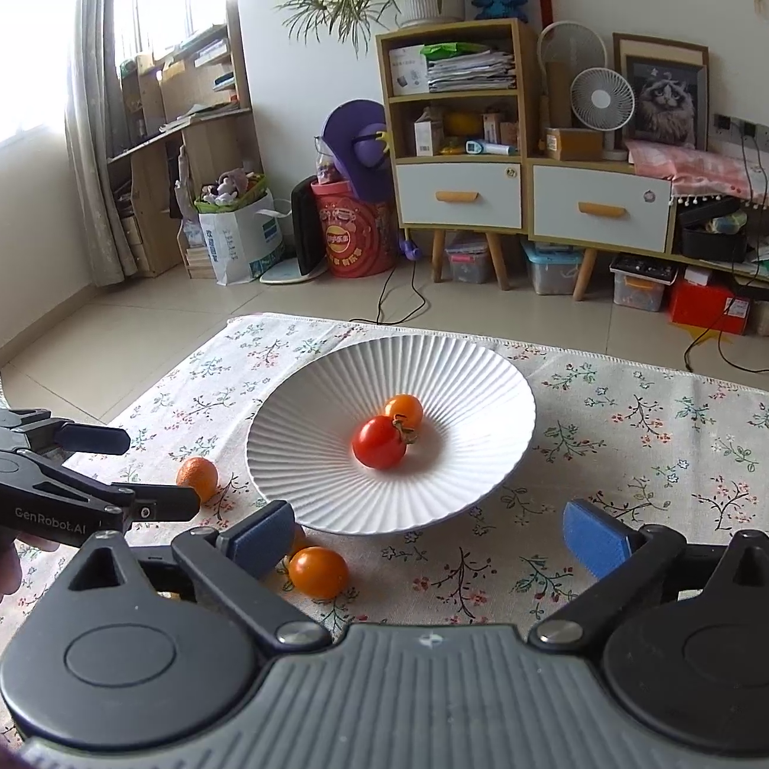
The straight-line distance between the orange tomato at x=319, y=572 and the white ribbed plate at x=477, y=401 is 17.1 cm.
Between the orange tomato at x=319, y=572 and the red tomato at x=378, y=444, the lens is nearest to the orange tomato.
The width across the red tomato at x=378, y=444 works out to 3.6 cm.
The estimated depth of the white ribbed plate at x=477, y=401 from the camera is 33.3 cm.
